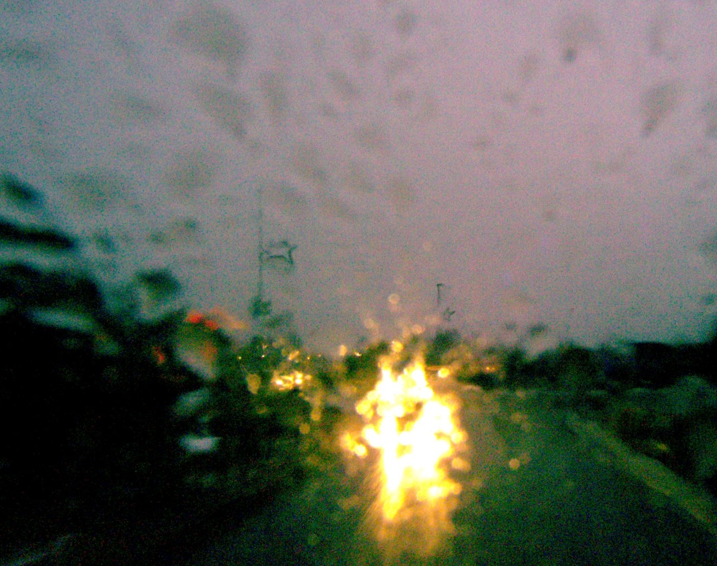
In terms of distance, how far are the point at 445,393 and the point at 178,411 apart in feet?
44.2

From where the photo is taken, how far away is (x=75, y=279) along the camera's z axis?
641 inches

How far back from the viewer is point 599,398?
17.5m

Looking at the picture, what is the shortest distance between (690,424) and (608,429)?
7.10ft

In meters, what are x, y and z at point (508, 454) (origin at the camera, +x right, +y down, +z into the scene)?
(2.62, 2.97, 7.71)

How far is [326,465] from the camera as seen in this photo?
7.48 m

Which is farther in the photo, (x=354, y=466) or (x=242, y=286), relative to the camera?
(x=242, y=286)

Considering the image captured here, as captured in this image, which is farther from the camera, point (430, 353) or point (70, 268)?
point (430, 353)

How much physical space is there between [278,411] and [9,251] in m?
10.5

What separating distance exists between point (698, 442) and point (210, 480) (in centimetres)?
741

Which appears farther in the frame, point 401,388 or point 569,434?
point 401,388

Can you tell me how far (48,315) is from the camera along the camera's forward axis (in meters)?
16.0

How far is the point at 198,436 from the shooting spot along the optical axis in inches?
461

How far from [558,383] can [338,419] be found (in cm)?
1251

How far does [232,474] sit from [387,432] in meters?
9.64

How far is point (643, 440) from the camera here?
22.8 ft

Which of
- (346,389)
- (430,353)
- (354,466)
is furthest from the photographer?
(430,353)

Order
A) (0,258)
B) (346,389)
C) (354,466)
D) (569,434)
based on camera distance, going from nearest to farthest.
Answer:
(354,466)
(569,434)
(0,258)
(346,389)

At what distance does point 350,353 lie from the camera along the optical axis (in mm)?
59689

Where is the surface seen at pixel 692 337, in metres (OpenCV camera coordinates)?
(26.10, 3.98, 33.15)

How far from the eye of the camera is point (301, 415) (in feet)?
46.5

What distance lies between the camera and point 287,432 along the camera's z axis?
1026cm

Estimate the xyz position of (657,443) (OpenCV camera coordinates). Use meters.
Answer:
(4.88, 2.57, 6.78)
